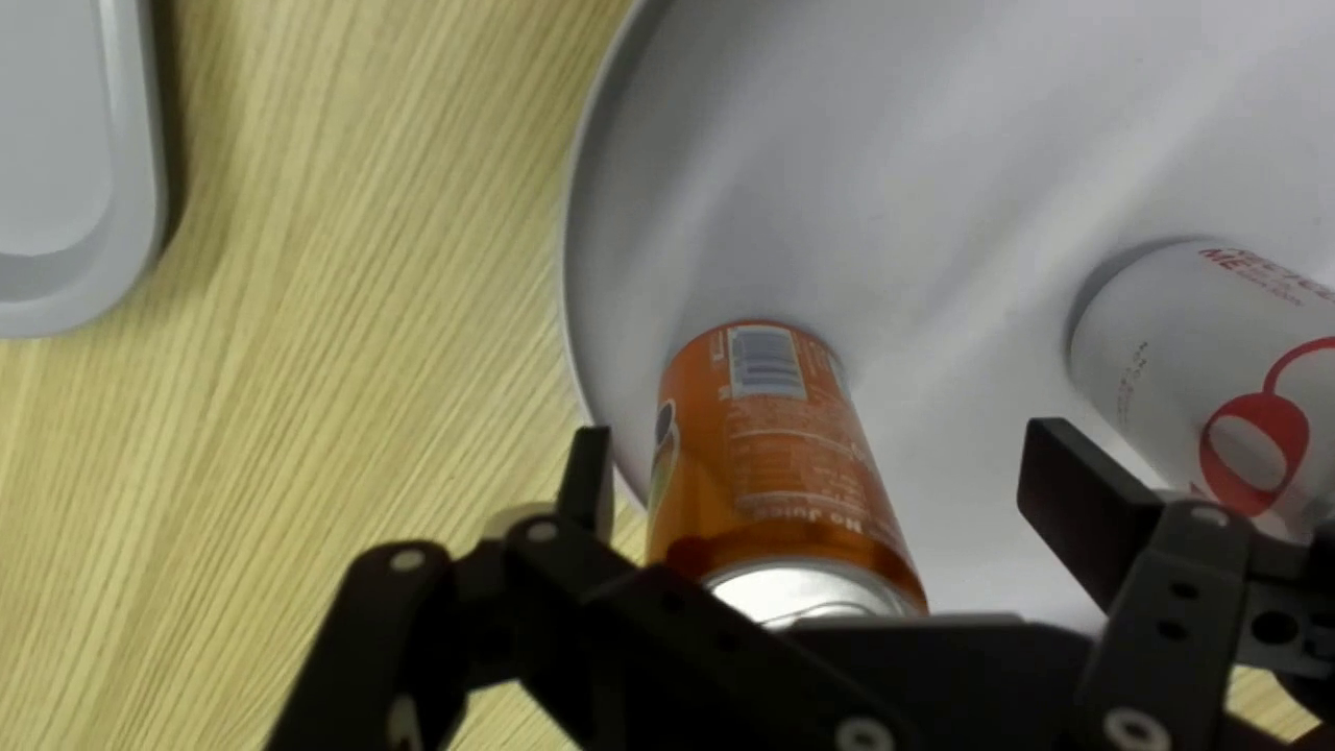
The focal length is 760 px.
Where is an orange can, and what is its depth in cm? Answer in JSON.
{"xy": [772, 514], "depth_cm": 14.7}
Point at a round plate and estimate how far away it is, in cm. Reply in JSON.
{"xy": [878, 173], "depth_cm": 20.4}
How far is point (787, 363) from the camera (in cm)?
19.8
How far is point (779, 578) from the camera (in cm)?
14.0
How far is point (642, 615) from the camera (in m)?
0.087
